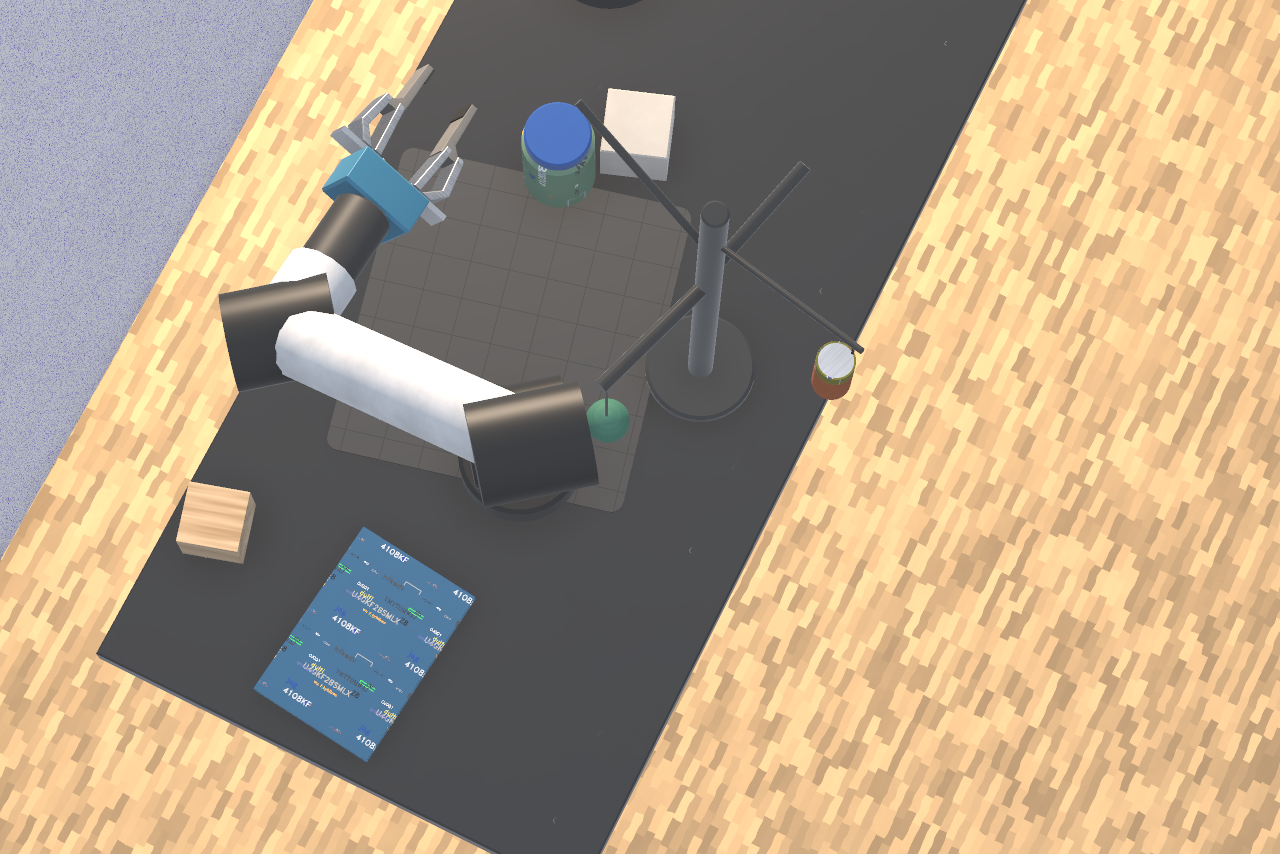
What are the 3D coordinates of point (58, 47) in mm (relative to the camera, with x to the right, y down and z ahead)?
(-584, -381, 3325)

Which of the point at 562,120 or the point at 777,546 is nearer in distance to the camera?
the point at 562,120

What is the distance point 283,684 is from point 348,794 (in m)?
0.880

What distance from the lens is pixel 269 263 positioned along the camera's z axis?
4.069 metres

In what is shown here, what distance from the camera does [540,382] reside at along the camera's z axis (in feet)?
9.793

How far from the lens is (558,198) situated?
3142mm

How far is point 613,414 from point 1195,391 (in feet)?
4.266

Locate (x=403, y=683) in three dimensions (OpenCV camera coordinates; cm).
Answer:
(-21.8, 23.6, 304.3)

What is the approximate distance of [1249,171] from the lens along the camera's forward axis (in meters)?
4.113

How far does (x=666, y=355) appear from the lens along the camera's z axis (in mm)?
3122

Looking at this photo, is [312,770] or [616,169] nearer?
[616,169]

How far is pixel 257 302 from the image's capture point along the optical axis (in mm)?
2855

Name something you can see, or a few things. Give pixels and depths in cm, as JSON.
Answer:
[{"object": "ball", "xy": [608, 423], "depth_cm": 294.3}, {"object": "block", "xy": [216, 522], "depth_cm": 304.0}]

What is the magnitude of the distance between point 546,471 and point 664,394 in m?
0.461

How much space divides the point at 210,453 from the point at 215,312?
96.5 centimetres

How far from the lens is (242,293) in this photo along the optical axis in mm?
2869

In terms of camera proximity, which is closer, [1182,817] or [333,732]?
[333,732]

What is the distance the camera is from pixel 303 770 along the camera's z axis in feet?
12.818
